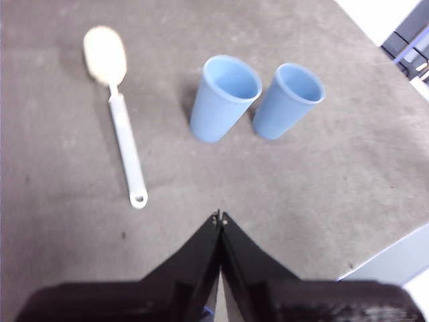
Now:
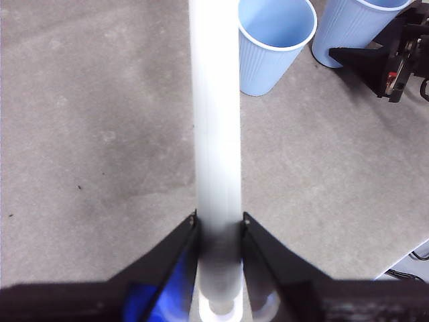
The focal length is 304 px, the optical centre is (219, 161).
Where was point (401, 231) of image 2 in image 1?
[311, 271]
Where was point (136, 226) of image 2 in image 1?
[75, 225]
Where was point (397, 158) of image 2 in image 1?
[310, 213]
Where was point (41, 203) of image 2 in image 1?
out of view
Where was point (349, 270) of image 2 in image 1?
hidden
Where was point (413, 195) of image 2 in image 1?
[321, 244]
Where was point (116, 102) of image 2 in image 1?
[83, 117]
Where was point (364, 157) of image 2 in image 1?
[285, 207]
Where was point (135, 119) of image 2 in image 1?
[98, 134]
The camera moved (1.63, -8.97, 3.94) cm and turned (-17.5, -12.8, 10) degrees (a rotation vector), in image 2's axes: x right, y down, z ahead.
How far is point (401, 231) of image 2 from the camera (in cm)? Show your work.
Same point in image 1: (311, 271)
Lens distortion: small
With the camera's turn undone = (311, 271) rotated by (17.5, 12.8, -10) degrees = (395, 156)
Shift in y = 156 - 231 = -75 px
Pixels from centre = 156 - 161 = -5 px
Depth = (focal length * move down - pixels from centre * move ahead) / shift = (304 * (-8.97) - (-5) * 3.94) / (-75) = (-2726.88 - (-19.7)) / (-75) = -2707.18 / (-75) = 36.1 cm
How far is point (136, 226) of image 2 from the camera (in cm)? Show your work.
Same point in image 1: (75, 225)
Lens distortion: small
With the camera's turn undone = (75, 225) rotated by (17.5, 12.8, -10) degrees = (158, 146)
Shift in y = 146 - 226 = -80 px
Pixels from centre = 146 - 161 = -15 px
Depth = (focal length * move down - pixels from centre * move ahead) / shift = (304 * (-8.97) - (-15) * 3.94) / (-80) = (-2726.88 - (-59.1)) / (-80) = -2667.78 / (-80) = 33.3 cm
